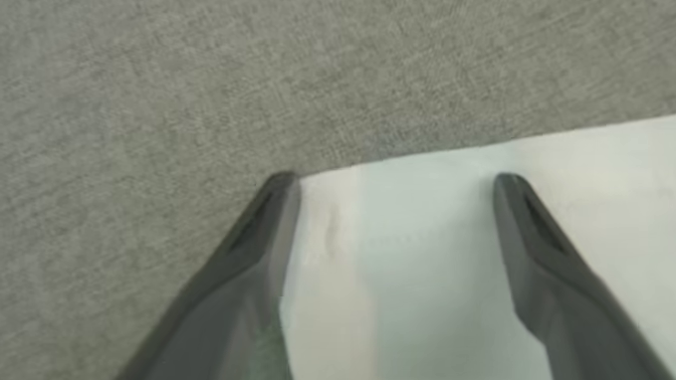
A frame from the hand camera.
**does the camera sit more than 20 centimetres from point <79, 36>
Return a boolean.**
False

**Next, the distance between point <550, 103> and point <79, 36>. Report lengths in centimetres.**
11.0 centimetres.

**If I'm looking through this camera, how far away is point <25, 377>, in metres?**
0.103 metres.

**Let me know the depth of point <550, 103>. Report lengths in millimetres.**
100 millimetres.

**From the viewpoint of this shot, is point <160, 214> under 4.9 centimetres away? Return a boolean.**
False

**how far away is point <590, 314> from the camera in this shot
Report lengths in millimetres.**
69 millimetres.

